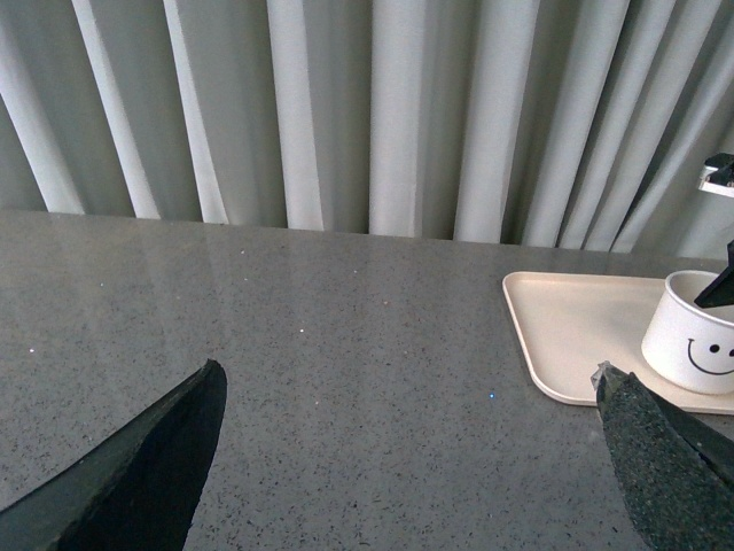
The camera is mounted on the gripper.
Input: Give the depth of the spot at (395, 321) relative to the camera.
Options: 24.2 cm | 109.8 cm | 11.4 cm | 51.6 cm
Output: 51.6 cm
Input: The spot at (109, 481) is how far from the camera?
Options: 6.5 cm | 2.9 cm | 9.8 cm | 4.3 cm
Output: 6.5 cm
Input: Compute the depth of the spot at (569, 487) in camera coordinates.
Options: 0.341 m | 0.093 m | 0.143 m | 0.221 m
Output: 0.341 m
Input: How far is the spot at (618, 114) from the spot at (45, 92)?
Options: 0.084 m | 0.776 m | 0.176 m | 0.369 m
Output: 0.776 m
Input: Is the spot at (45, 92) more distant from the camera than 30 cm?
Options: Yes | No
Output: Yes
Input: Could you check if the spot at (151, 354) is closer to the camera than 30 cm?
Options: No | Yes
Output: No
